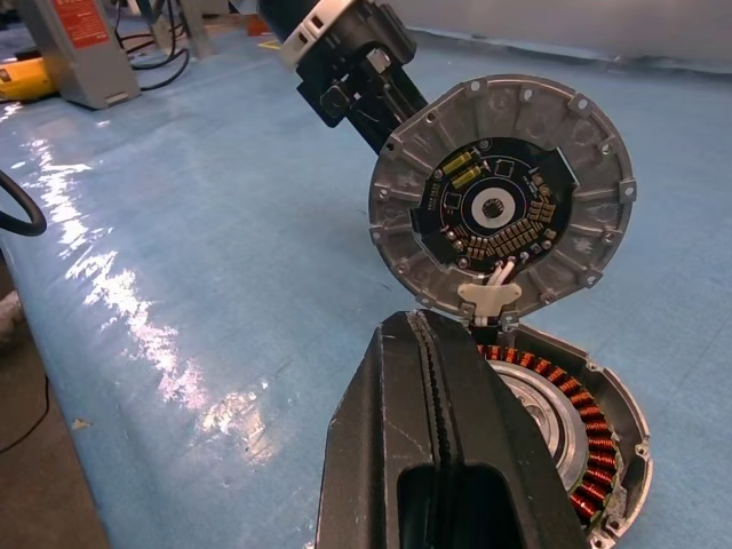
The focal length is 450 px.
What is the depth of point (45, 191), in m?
0.430
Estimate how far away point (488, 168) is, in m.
0.167
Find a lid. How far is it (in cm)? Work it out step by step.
Pixel: (509, 172)
Opposite edges: (377, 247), (623, 144)
Size in pixels = sqrt((623 - 377)^2 + (247 - 144)^2) = 267 px
Physical size: about 9.3 cm
Distance = focal length * physical size / size in pixels = 450 * 9.3 / 267 = 15.7 cm
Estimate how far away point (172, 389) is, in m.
0.227
